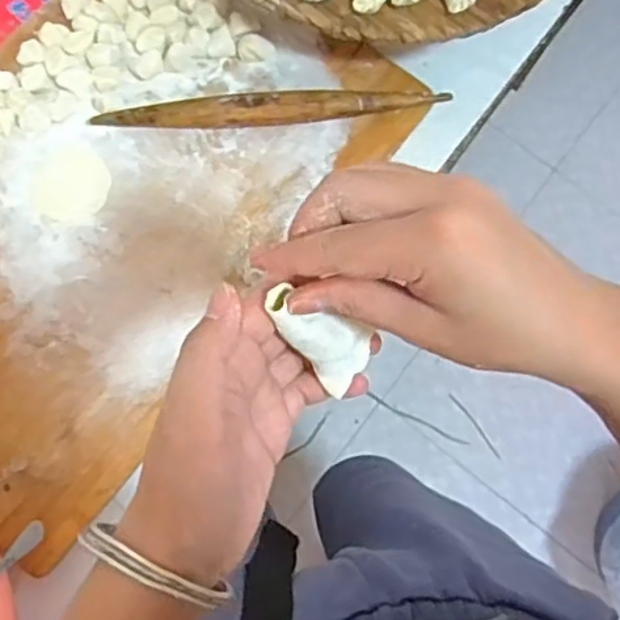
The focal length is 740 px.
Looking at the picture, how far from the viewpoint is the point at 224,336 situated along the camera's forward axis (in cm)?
26.5

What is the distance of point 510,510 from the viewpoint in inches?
54.91

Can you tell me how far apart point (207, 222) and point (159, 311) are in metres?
0.09

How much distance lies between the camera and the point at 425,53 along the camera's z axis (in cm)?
78.3

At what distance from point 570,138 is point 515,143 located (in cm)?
11.8

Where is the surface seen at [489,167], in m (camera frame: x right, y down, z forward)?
(0.369, -0.296, 1.521)

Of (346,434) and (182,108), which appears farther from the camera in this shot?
(346,434)

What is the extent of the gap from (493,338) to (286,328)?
0.08 m

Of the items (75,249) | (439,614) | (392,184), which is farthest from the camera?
(75,249)

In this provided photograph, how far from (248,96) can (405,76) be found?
0.16m

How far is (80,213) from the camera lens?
66.1 centimetres

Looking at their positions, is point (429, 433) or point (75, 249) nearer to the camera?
point (75, 249)

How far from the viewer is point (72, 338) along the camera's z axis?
638 millimetres

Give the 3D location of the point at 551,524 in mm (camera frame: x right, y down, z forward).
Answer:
(429, 381, 1382)

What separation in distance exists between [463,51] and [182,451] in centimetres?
65.3

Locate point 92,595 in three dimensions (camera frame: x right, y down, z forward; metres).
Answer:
(-0.086, 0.111, 0.294)

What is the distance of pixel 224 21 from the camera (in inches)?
27.70

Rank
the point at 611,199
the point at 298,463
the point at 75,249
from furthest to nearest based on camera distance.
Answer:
the point at 611,199
the point at 298,463
the point at 75,249

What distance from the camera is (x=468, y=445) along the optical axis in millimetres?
1413

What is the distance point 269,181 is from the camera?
2.254 feet

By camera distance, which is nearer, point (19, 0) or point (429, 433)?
point (19, 0)

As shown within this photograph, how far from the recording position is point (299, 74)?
0.72 meters

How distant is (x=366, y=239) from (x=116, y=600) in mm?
174
